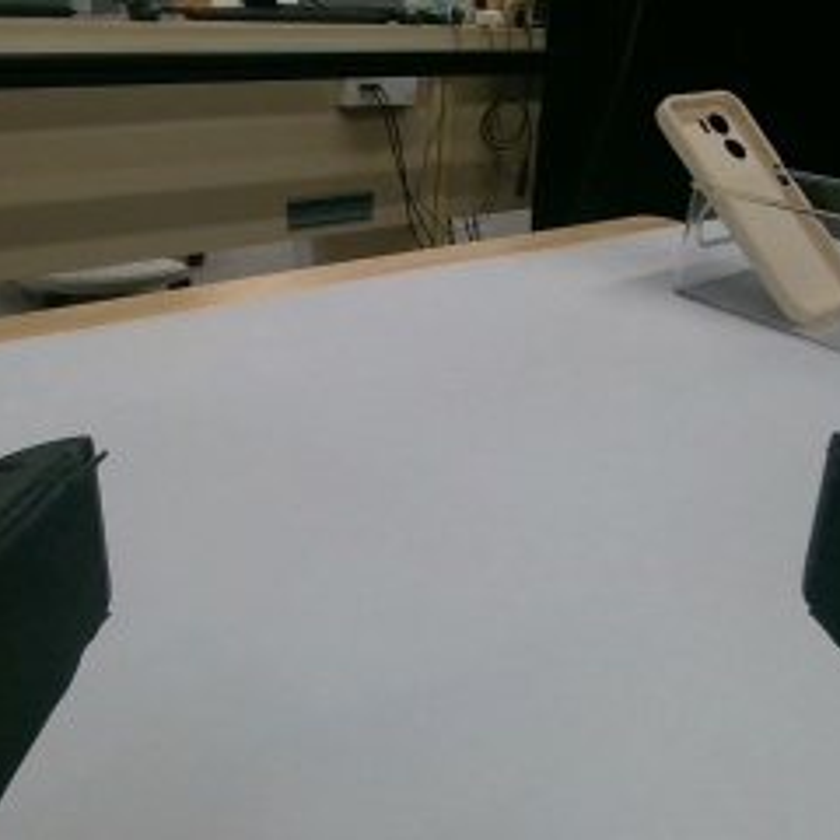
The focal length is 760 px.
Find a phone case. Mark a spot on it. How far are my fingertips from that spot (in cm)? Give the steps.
Where the fingertips would meet: pixel (436, 471), depth ~ 11.4 cm
Phone case: pixel (708, 127), depth ~ 51.1 cm
Forward = object depth - fingertip depth = 51.1 - 11.4 = 39.7 cm
Right of the fingertips ~ 21.8 cm
Down from the fingertips ~ -20.6 cm
Distance = sqrt(forward**2 + right**2 + down**2) = sqrt(39.7**2 + 21.8**2 + (-20.6)**2) = 49.8 cm
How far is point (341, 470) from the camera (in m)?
0.310
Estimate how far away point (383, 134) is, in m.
1.645
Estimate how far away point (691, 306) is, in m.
0.494
